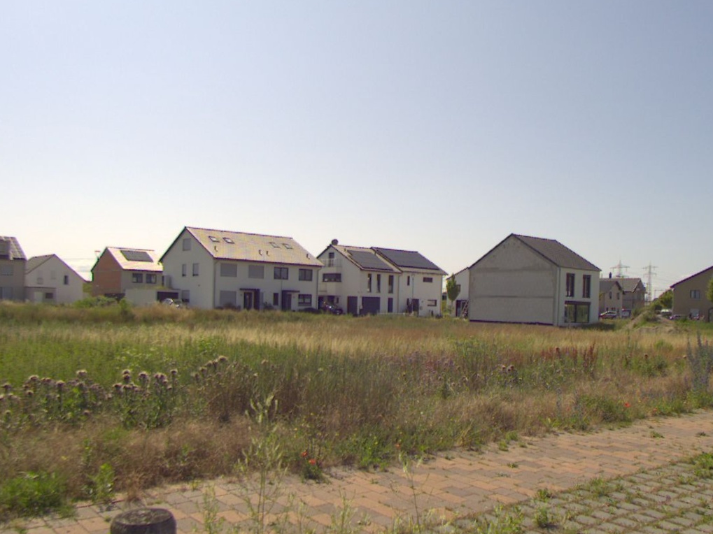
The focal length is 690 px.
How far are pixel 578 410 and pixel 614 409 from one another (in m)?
0.76

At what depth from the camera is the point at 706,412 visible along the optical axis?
31.4ft

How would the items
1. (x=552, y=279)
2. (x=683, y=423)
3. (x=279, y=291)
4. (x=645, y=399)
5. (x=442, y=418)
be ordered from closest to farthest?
(x=442, y=418)
(x=683, y=423)
(x=645, y=399)
(x=552, y=279)
(x=279, y=291)

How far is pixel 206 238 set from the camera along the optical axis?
76.6m

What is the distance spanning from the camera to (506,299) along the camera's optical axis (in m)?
76.1

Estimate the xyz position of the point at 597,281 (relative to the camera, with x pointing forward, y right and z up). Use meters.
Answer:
(75.63, 26.25, -1.54)

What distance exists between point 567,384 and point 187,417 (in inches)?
215

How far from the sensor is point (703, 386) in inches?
411

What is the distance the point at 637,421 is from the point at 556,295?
64.8m

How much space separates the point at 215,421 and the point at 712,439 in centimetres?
548

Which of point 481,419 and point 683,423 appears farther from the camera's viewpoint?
point 683,423

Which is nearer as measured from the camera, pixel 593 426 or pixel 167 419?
pixel 167 419

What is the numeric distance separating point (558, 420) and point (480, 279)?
71734mm

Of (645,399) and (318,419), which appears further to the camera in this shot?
(645,399)

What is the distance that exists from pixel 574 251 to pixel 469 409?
73.9 meters

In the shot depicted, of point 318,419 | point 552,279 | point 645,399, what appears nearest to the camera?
point 318,419

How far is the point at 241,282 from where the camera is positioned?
248 feet

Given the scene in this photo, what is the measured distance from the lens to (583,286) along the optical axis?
73.9 metres

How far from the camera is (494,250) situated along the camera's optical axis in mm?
77829

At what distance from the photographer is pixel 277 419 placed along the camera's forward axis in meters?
7.54

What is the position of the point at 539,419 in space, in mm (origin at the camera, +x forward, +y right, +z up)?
(8077, 2148, -1734)

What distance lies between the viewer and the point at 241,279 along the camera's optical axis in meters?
75.7

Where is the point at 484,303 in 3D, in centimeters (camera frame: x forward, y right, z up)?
(7844, 1449, -399)
